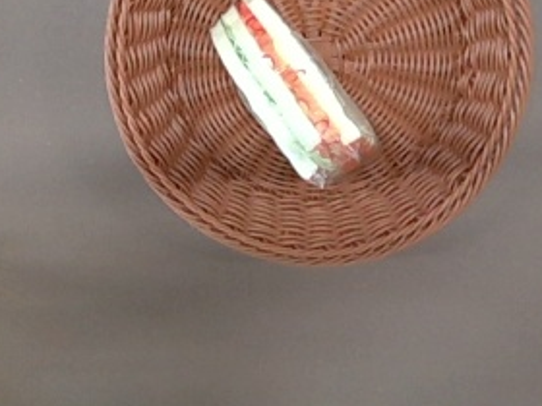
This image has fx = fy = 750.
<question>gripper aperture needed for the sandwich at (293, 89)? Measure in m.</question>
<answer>0.054 m</answer>
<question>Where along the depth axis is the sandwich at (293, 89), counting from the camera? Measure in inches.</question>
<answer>19.0 in</answer>
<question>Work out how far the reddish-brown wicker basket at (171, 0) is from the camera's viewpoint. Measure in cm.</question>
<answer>54.6 cm</answer>
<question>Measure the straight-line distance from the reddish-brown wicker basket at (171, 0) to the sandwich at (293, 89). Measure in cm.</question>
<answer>13.1 cm</answer>
